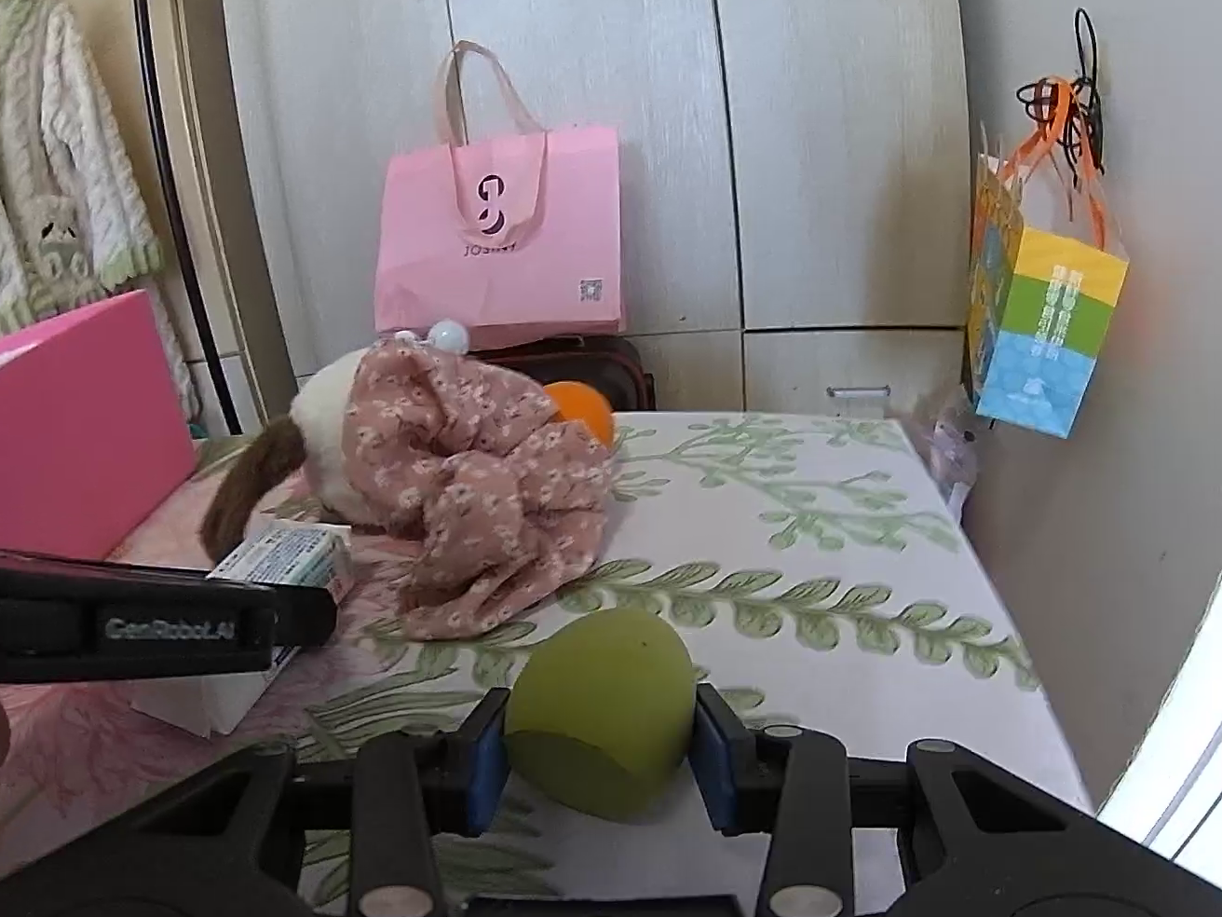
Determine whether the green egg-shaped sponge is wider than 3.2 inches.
no

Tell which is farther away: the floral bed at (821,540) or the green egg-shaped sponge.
the floral bed

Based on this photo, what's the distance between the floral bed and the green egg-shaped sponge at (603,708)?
5.7 inches

